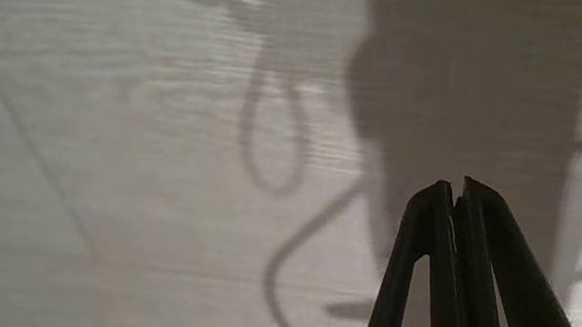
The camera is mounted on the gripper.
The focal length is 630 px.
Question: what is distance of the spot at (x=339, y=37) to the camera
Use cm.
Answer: 24.1 cm

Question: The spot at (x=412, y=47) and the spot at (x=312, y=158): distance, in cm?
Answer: 7.7 cm

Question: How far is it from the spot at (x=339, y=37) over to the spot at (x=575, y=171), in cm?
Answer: 11.3 cm

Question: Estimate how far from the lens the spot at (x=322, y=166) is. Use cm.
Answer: 29.1 cm

